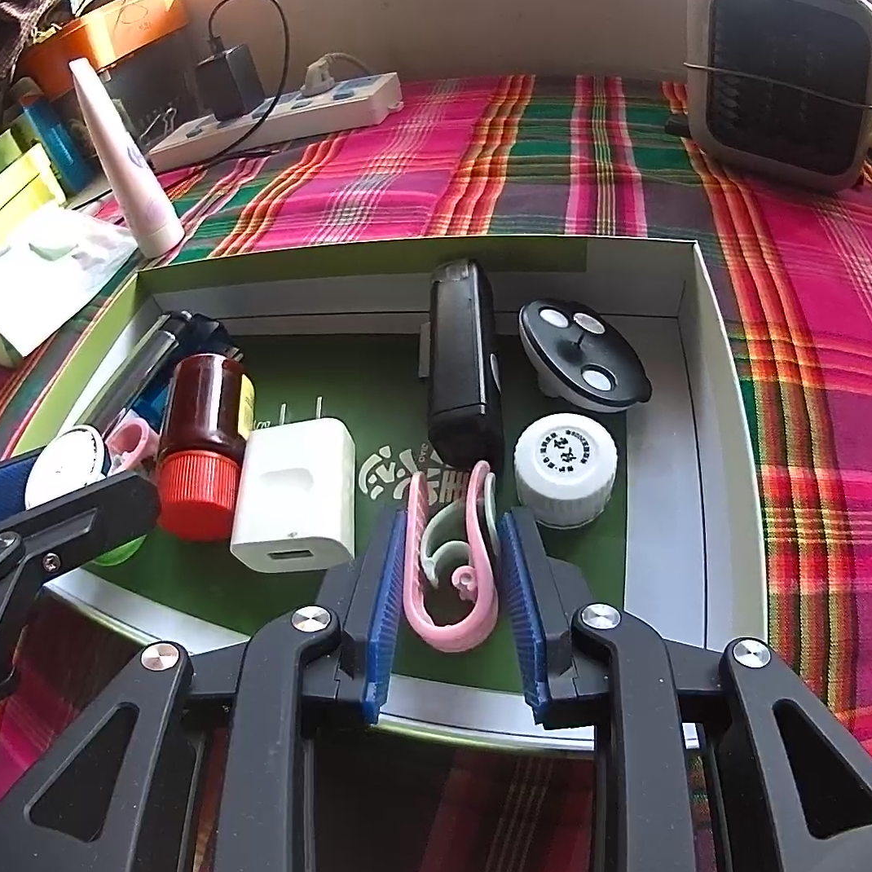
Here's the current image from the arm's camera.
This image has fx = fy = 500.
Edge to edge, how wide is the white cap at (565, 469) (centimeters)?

Roughly 2.6 cm.

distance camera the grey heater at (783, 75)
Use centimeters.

That's 18.4 cm.

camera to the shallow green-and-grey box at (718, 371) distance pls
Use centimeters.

I'd say 12.5 cm.

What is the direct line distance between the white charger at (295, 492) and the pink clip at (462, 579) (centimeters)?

roughly 5.0 cm

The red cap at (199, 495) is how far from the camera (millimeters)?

Somewhere near 129 mm.

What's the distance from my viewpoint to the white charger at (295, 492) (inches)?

Depth: 5.1 in.

